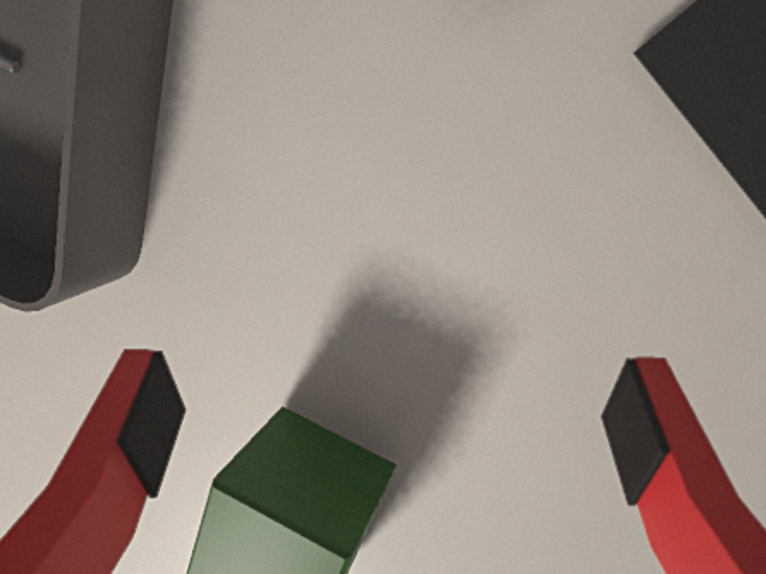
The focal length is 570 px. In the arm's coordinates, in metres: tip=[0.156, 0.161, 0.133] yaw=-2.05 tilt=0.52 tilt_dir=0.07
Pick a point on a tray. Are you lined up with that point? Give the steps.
Tray: pixel (30, 116)
Where the gripper would land: (454, 288)
Gap right in the picture ≈ -0.151 m
Gap up in the picture ≈ 0.048 m
Picture right, in the arm's axes = (cos(yaw), sin(yaw)) = (cos(-2.05), sin(-2.05)) = (-0.461, -0.887)
Picture up, in the arm's axes = (-sin(yaw), cos(yaw)) = (0.887, -0.461)
Move = gap right · picture right + gap up · picture up = -0.151 · (-0.461, -0.887) + 0.048 · (0.887, -0.461) = (0.112, 0.112) m
Target = tip + move = (0.156, 0.161) + (0.112, 0.112) = (0.268, 0.273) m
Distance to move = √(0.112² + 0.112²) = 0.158 m
Lined up (within 0.02 m)? 0.158 ≥ 0.02, so no
